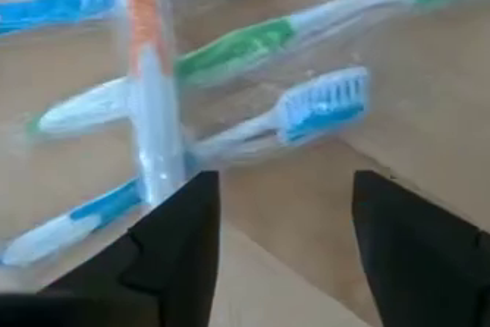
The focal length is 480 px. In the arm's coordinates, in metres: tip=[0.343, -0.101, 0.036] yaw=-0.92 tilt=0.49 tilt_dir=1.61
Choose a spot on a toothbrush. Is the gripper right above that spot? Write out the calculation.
Toothbrush: at (323, 104)
Going straight down, the gripper lands at: (339, 157)
Offset right in the picture ≈ -0.003 m
Offset up in the picture ≈ 0.017 m
Picture right, in the arm's axes = (cos(yaw), sin(yaw)) = (cos(-0.92), sin(-0.92)) = (0.606, -0.796)
Picture up, in the arm's axes = (-sin(yaw), cos(yaw)) = (0.796, 0.606)
Move = offset right · picture right + offset up · picture up = -0.003 · (0.606, -0.796) + 0.017 · (0.796, 0.606) = (0.012, 0.013) m
New position = tip + move = (0.343, -0.101) + (0.012, 0.013) = (0.355, -0.088) m
Length of the move = √(0.012² + 0.013²) = 0.018 m
Lined up (within 0.02 m)? 0.018 < 0.02, so yes
